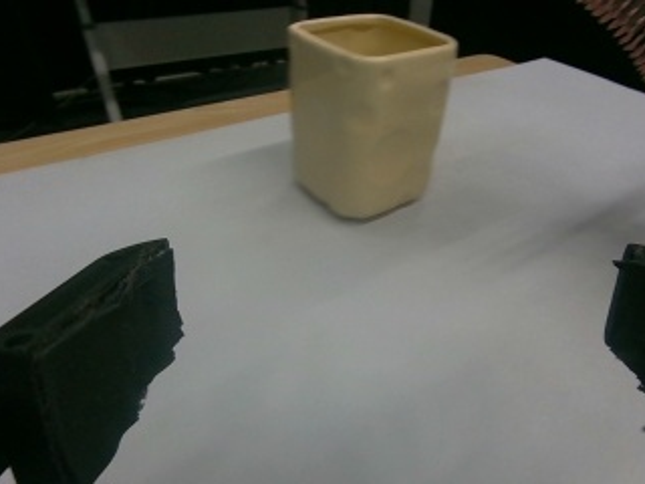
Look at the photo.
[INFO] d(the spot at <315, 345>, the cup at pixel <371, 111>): 0.13 metres
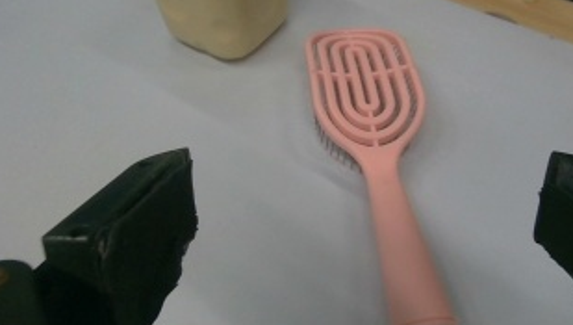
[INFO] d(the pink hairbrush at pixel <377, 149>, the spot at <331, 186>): 0.04 metres
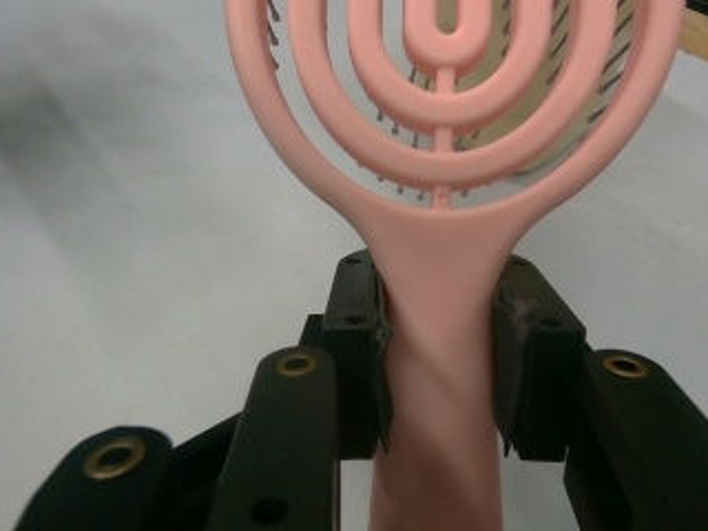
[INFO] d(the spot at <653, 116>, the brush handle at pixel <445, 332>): 0.27 metres
